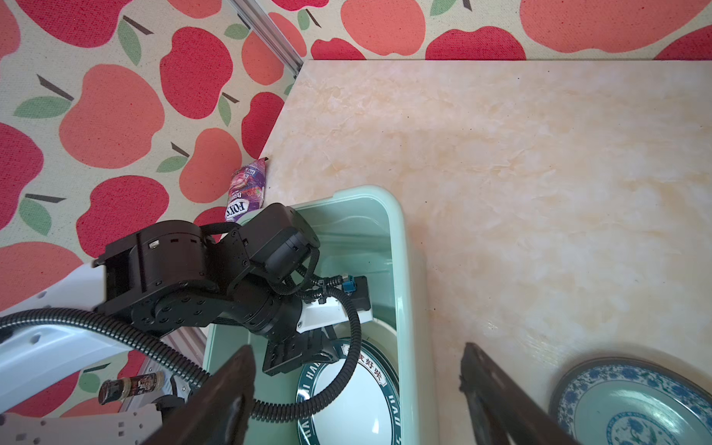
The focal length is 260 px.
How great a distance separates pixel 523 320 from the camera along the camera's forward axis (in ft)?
1.10

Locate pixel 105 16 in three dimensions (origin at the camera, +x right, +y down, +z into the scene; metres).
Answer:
(-0.445, -0.341, 0.443)

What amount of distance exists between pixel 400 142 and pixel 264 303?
369 millimetres

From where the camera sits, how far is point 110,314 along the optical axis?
0.17 meters

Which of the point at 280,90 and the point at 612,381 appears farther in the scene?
the point at 280,90

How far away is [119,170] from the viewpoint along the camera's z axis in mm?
529

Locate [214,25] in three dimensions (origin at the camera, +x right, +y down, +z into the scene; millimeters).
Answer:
(-328, -425, 580)

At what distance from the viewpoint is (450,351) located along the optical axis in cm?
36.3

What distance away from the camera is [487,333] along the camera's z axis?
349mm

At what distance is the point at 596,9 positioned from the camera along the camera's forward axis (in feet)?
1.11

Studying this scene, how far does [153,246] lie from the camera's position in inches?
7.39

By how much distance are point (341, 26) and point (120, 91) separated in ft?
1.52

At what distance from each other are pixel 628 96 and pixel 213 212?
862mm

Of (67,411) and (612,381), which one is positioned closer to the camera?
(612,381)

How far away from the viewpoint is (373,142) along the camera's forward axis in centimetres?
52.6

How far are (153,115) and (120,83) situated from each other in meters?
0.07

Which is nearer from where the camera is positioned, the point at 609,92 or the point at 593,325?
the point at 593,325
